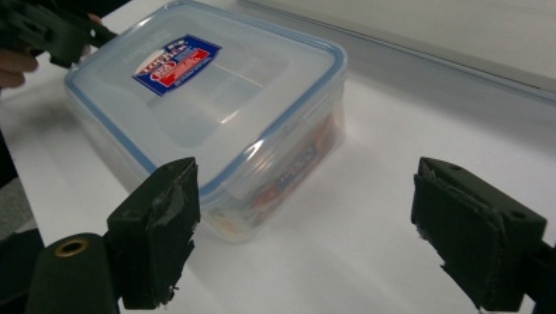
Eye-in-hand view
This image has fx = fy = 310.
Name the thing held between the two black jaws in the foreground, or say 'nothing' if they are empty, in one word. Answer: Nothing
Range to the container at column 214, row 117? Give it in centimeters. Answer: Around 16.1 centimeters.
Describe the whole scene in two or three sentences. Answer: A clear plastic container with a blue-edged lid and a red and blue label sits on a white surface. Two worn black gripper jaws are open in the foreground. Another dark gripper-like device, with fingers beside it, is at the upper left near the container.
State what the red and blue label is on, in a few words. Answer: The clear container's lid.
